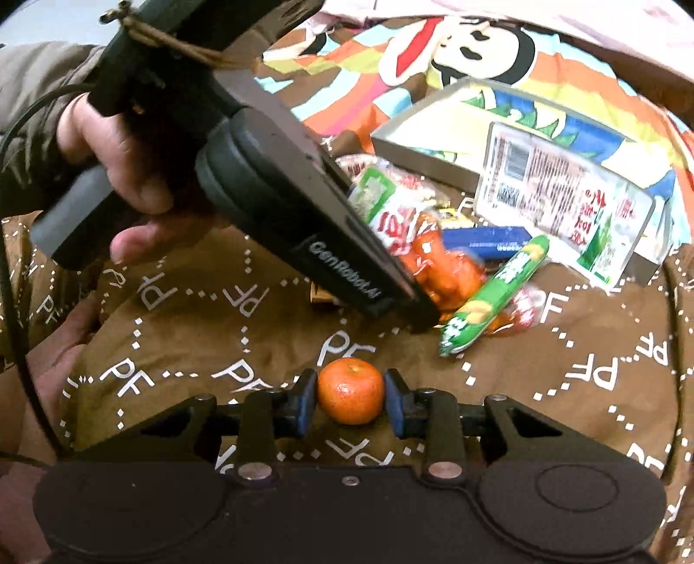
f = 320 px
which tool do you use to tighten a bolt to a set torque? A torque wrench
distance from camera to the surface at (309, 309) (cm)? 21.9 centimetres
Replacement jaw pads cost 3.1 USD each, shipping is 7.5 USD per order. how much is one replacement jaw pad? One replacement jaw pad is 3.1 USD.
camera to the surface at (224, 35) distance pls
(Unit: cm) 6.3 centimetres
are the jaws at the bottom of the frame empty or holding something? They're holding something between the two tips.
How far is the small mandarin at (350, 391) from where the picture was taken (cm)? 12.5 centimetres
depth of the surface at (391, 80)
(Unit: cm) 46.0 centimetres
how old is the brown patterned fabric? Can't tell the fabric's age from a photo.
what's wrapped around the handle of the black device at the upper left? A person's hand
